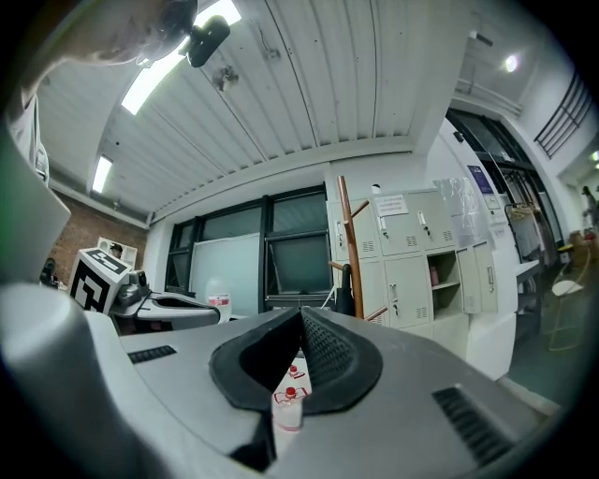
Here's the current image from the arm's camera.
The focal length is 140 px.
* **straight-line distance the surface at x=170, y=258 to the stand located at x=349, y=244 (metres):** 3.8
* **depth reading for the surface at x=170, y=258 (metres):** 2.6
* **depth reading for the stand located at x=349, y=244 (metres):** 0.5
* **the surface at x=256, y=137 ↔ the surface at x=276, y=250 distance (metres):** 1.5
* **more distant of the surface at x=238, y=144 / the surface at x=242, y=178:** surface at x=242, y=178
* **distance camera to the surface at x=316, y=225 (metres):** 1.7
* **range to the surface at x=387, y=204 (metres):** 0.9
